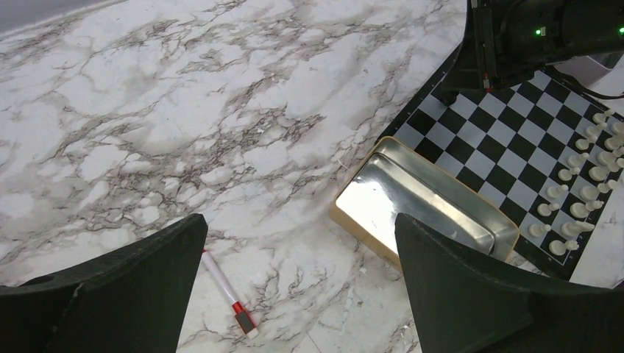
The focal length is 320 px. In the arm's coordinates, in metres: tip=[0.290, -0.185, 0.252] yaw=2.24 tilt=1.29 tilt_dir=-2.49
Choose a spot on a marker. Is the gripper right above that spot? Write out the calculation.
Marker: at (243, 318)
Spot straight below the gripper: (293, 279)
Gap right in the image ≈ -0.051 m
Gap up in the image ≈ -0.041 m
Image right, in the arm's axes = (cos(yaw), sin(yaw)) = (cos(2.24), sin(2.24)) = (-0.620, 0.784)
Image up, in the arm's axes = (-sin(yaw), cos(yaw)) = (-0.784, -0.620)
Move = gap right × image right + gap up × image up = -0.051 × (-0.620, 0.784) + (-0.041) × (-0.784, -0.620) = (0.064, -0.015) m
New position = tip + move = (0.290, -0.185) + (0.064, -0.015) = (0.354, -0.200) m
Length of the move = √(0.064² + (-0.015)²) = 0.066 m
Lined up (within 0.02 m)? 0.066 ≥ 0.02, so no
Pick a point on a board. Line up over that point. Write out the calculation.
Board: at (499, 139)
Spot straight below the gripper: (293, 279)
Gap right in the image ≈ 0.278 m
Gap up in the image ≈ 0.182 m
Image right, in the arm's axes = (cos(yaw), sin(yaw)) = (cos(2.24), sin(2.24)) = (-0.620, 0.784)
Image up, in the arm's axes = (-sin(yaw), cos(yaw)) = (-0.784, -0.620)
Move = gap right × image right + gap up × image up = 0.278 × (-0.620, 0.784) + 0.182 × (-0.784, -0.620) = (-0.315, 0.105) m
New position = tip + move = (0.290, -0.185) + (-0.315, 0.105) = (-0.025, -0.080) m
Length of the move = √((-0.315)² + 0.105²) = 0.332 m
Lined up to begin with (within 0.02 m)? 0.332 ≥ 0.02, so no
